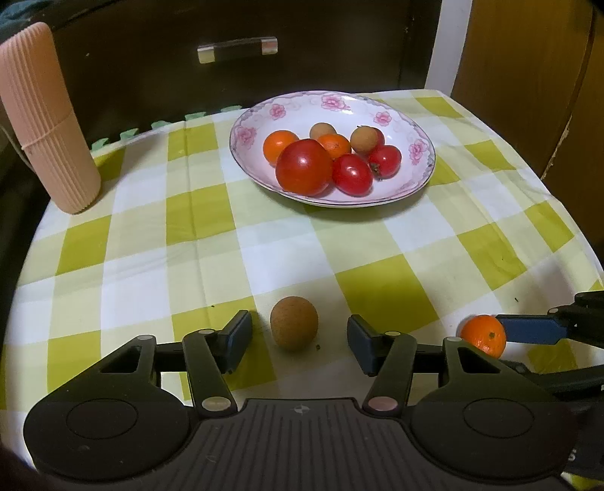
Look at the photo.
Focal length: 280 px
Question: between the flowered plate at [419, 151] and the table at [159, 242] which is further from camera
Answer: The flowered plate

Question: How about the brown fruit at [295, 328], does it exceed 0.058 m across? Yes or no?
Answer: No

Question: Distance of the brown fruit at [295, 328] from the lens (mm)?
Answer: Approximately 143 mm

